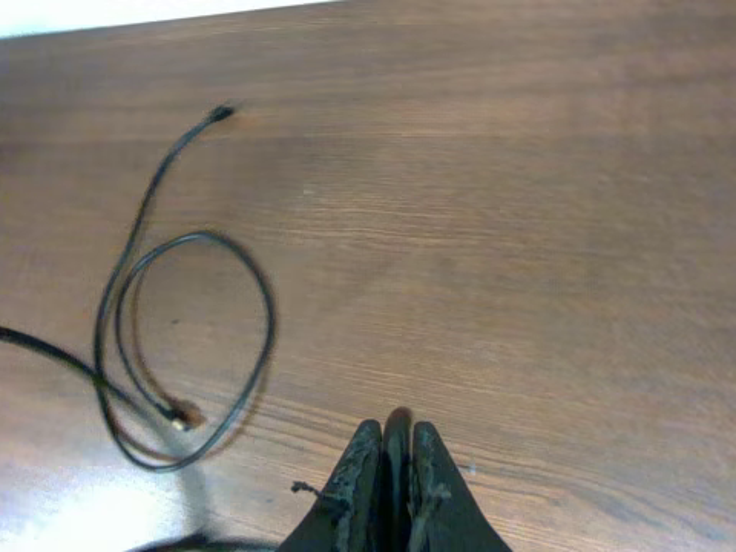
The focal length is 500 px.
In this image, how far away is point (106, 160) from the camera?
563 mm

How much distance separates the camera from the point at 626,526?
0.316 metres

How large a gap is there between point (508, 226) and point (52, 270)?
1.587 ft

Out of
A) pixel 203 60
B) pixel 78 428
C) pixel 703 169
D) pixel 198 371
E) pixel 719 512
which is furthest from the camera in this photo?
pixel 203 60

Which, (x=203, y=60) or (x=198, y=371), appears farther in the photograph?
(x=203, y=60)

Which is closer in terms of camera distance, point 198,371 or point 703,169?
point 703,169

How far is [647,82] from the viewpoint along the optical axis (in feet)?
1.208

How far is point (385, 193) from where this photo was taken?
43.0cm

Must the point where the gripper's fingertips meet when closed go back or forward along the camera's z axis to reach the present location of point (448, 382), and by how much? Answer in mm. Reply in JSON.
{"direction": "forward", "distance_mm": 283}

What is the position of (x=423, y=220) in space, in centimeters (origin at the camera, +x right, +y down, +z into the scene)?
(4.7, -4.7, 41.2)

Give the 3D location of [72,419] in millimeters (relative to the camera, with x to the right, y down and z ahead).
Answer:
(-289, 141, 505)

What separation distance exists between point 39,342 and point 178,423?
0.701 feet

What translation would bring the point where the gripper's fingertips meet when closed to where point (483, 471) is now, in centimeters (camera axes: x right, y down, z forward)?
(7.9, 10.7, 26.1)

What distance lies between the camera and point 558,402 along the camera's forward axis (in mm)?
347

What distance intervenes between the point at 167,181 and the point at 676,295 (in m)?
0.475

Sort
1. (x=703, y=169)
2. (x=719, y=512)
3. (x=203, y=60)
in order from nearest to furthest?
(x=719, y=512) → (x=703, y=169) → (x=203, y=60)

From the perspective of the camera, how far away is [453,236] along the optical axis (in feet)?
1.313

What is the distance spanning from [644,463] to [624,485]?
20mm

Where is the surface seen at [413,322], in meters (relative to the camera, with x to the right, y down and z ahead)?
(0.037, 0.037, 0.398)

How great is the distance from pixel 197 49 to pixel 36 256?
290 millimetres

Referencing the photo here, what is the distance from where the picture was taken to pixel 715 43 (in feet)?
1.167

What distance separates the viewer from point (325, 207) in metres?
0.449

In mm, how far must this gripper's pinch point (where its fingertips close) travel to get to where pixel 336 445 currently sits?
323

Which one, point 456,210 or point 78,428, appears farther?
point 78,428

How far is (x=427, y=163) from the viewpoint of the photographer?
0.422 meters

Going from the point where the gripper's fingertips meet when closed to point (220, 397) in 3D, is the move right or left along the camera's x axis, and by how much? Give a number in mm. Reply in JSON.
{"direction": "left", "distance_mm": 136}

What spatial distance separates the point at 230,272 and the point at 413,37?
10.79 inches
